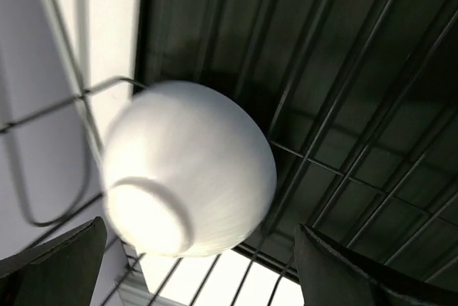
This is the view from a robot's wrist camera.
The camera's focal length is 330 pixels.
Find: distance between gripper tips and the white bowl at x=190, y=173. 1.4 inches
